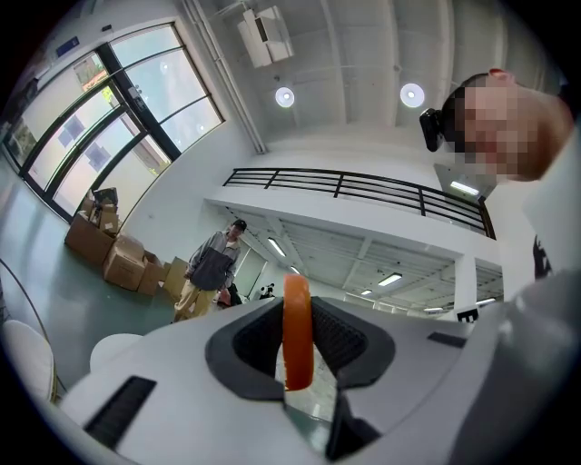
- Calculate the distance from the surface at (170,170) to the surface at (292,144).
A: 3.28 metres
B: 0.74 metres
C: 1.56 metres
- A
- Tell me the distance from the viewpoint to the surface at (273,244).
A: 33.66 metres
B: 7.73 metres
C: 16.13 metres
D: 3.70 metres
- D
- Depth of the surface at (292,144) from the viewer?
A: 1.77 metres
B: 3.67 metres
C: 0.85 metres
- B
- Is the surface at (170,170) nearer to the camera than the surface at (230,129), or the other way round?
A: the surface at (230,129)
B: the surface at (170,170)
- B
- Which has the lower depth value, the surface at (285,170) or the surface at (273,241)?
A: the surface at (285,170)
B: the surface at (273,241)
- A
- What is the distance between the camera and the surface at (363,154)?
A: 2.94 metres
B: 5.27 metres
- A
